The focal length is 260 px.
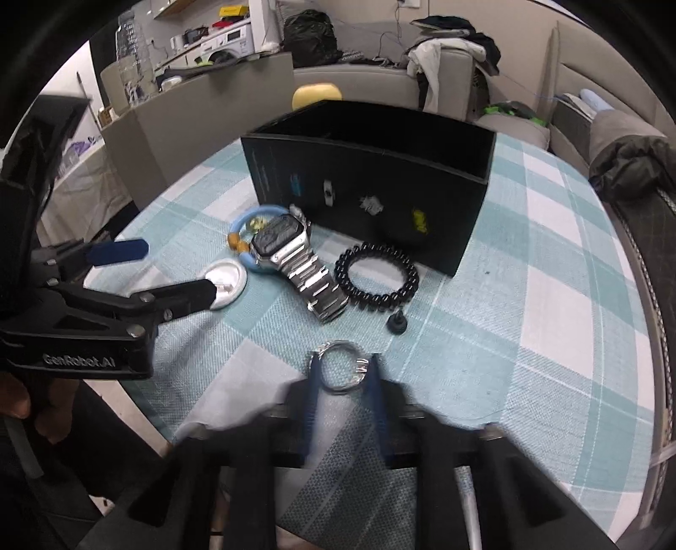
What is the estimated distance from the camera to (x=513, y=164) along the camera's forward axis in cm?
27.7

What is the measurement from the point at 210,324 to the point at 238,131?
41.5cm

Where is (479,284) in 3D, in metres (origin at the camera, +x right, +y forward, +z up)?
(0.091, 0.161, 0.006)

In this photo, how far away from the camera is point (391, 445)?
0.203 ft

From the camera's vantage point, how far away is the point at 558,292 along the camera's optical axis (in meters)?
0.154

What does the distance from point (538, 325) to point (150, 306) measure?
22.0 centimetres

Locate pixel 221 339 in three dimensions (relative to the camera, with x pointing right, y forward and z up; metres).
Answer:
(-0.076, 0.144, -0.028)

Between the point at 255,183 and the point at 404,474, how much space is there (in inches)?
8.93

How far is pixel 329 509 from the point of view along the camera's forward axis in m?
0.090

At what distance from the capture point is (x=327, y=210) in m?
0.179

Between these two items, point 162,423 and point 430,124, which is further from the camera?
point 430,124

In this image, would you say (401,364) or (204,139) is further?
(204,139)

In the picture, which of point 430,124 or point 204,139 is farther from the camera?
point 204,139

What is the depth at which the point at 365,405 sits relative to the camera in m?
0.121

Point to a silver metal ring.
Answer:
(339, 346)

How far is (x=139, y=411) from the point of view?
11.3 cm

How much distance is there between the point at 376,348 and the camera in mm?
139

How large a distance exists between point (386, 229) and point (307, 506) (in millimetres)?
165
